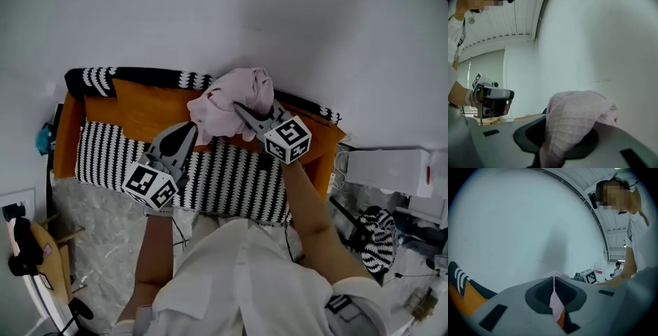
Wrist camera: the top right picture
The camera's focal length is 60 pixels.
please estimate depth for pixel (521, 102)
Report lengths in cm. 143.0 cm.
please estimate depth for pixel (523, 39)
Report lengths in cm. 149.7 cm.
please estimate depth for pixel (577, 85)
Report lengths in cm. 29.6 cm.
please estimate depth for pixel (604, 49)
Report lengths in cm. 14.3 cm.
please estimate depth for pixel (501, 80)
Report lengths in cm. 142.2 cm.
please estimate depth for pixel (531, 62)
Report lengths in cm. 158.0 cm.
